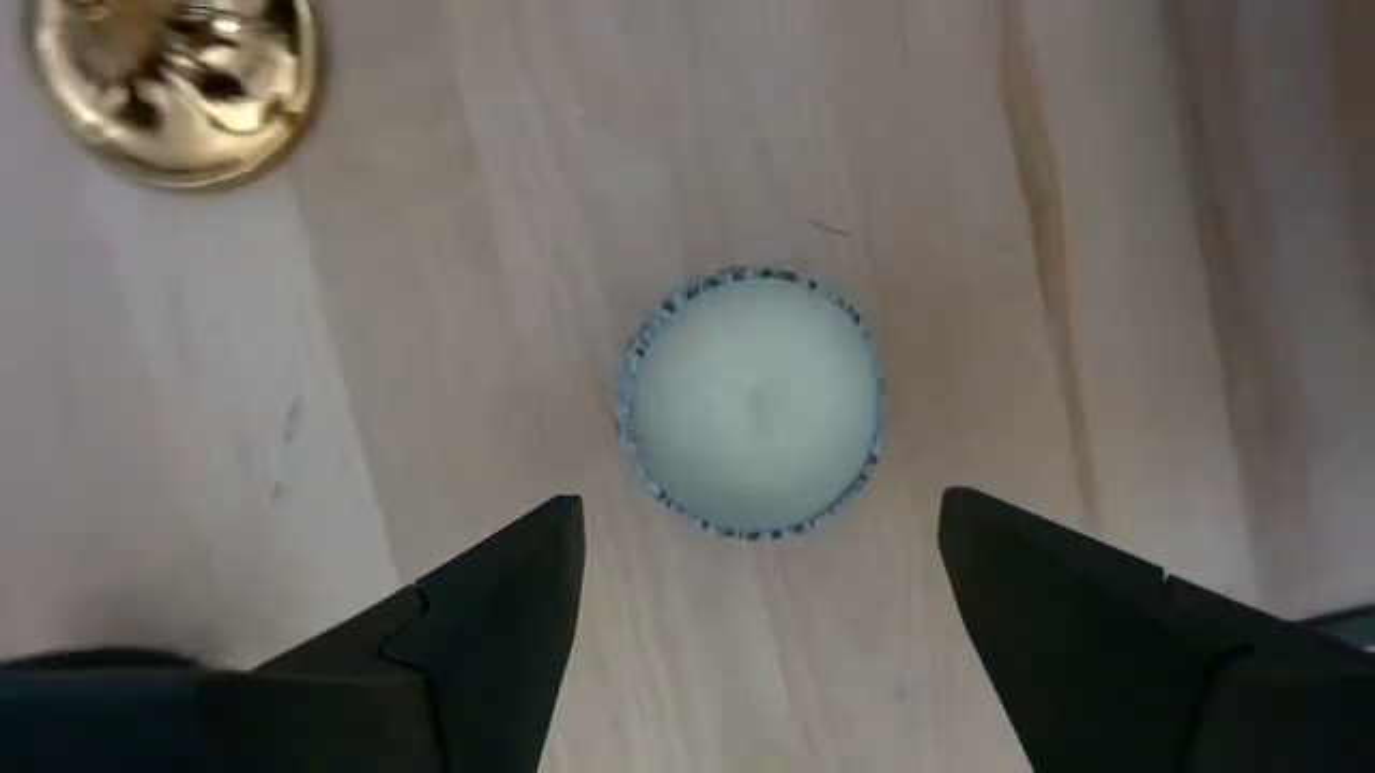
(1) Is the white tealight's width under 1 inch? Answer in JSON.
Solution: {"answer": false}
